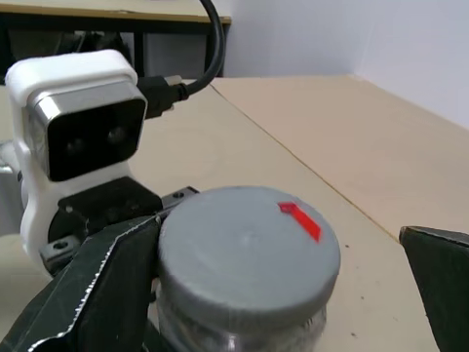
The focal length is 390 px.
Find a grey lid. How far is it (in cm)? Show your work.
Location: (242, 269)
Endpoints: (160, 260), (339, 260)
Size in the image = 339 − 160 = 179 px
Real size ≈ 4.6 cm
Distance = focal length × real size / size in the image = 390 × 4.6 / 179 = 10.0 cm
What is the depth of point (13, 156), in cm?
20.6
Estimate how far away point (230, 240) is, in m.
0.100
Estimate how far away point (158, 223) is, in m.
0.108
